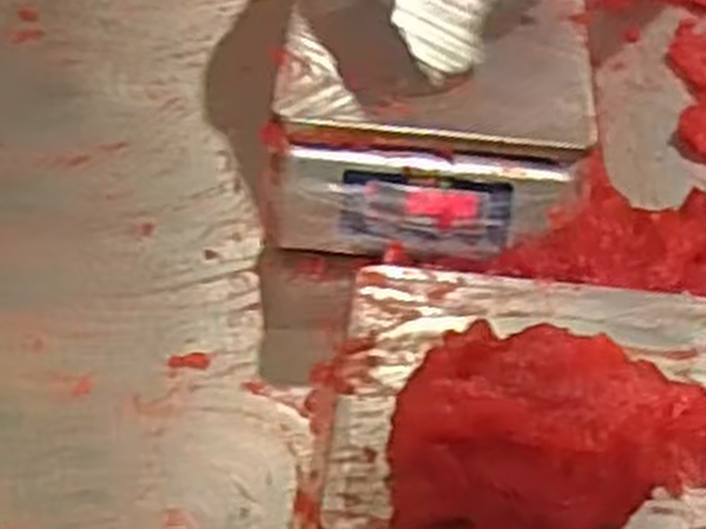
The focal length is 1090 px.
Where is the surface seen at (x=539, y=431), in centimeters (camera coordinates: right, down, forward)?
(7.9, 7.0, 45.9)

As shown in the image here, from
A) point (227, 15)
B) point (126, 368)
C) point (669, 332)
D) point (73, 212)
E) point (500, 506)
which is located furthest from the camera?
point (227, 15)

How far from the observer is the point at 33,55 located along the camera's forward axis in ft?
3.082

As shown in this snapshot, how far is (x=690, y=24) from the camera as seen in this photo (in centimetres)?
97.5

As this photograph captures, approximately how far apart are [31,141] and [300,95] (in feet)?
0.842

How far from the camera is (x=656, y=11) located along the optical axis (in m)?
0.983

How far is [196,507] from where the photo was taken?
66.5 cm

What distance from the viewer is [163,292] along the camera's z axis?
0.784m

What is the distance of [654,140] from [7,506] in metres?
0.565

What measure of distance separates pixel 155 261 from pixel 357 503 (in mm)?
359

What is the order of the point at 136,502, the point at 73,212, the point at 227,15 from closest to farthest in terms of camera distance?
1. the point at 136,502
2. the point at 73,212
3. the point at 227,15

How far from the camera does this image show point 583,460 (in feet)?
1.486

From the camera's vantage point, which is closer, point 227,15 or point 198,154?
point 198,154

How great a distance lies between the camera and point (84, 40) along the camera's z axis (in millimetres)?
952

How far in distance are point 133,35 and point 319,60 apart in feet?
0.886

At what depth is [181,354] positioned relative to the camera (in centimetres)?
74.3

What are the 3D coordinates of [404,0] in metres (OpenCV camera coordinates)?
(0.039, -0.200, 0.821)

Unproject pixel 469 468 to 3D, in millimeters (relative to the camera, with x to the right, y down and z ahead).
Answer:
(49, 87, 464)

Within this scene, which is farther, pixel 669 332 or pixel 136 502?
pixel 136 502

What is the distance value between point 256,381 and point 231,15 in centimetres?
40.0

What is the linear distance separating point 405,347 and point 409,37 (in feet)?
1.012

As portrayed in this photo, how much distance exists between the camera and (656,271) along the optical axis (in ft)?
2.398
